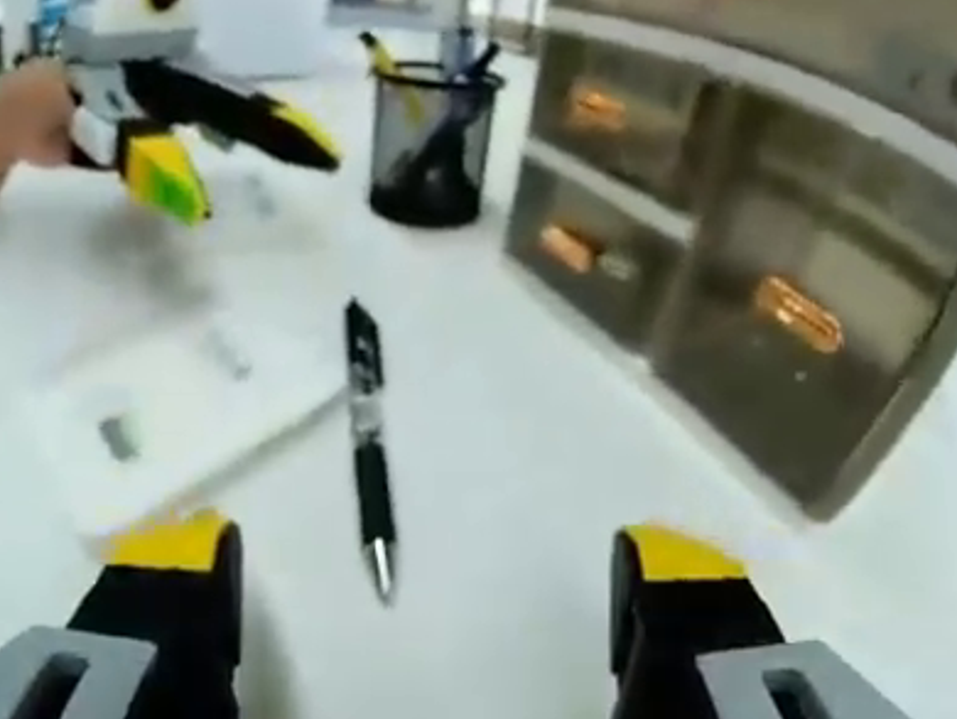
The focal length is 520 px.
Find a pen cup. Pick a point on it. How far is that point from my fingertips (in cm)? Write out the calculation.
Where the fingertips would meet: pixel (478, 500), depth ~ 12.8 cm
Pen cup: pixel (433, 141), depth ~ 31.0 cm
Ahead = object depth - fingertip depth = 31.0 - 12.8 = 18.2 cm
Right of the fingertips ~ -1.3 cm
Down from the fingertips ~ -14.6 cm
Total distance = sqrt(ahead**2 + right**2 + down**2) = sqrt(18.2**2 + (-1.3)**2 + (-14.6)**2) = 23.4 cm
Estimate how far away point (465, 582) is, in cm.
13.8
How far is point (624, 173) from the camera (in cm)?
21.1
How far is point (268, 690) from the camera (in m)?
0.10
